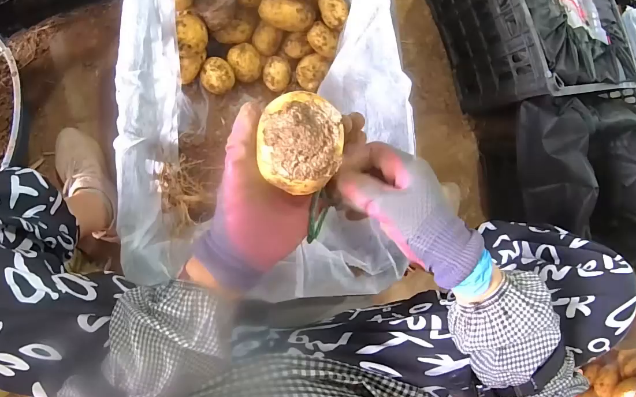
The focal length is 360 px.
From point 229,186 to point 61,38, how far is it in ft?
2.17

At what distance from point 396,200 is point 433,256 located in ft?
0.17

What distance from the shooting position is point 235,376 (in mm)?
319

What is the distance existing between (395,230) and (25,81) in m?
0.80

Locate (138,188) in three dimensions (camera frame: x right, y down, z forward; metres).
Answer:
(-0.196, -0.011, 0.356)

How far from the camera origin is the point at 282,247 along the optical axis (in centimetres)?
29.1

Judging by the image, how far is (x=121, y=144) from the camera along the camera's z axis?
1.127 ft

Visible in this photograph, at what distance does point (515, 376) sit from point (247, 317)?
35.8 cm

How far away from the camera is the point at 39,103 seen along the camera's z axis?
1.847 feet

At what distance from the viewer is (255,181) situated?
0.27 meters

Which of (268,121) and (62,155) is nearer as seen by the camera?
(268,121)

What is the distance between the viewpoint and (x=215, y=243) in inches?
10.53

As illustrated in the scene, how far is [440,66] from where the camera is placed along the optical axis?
29.14 inches

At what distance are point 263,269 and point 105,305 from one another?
0.516ft

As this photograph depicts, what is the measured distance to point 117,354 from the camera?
0.795ft

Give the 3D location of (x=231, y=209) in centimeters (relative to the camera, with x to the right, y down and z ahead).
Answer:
(-6.4, 0.8, 26.0)

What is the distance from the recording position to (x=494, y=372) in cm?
26.2

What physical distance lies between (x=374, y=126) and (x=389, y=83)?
2.29 inches

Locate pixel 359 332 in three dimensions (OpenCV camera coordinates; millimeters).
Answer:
(50, 150, 382)
